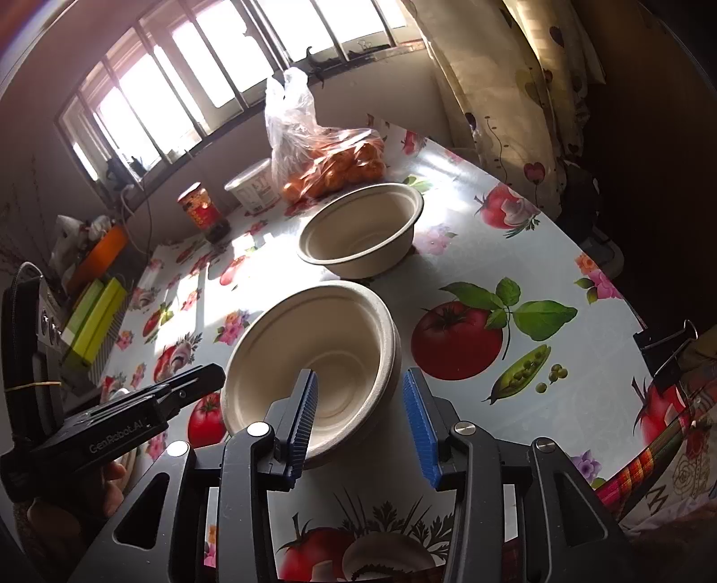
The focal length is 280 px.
depth of the surface at (300, 496):
15.8cm.
camera proximity the surface at (487, 255) vs the surface at (332, 203):
The surface at (487, 255).
the surface at (513, 416) camera depth:
14.1cm.
the surface at (458, 243) distance from viewpoint:
25.5cm.
the surface at (394, 200) depth (from camera):
28.0cm.
the surface at (442, 215) range from camera:
29.4cm.
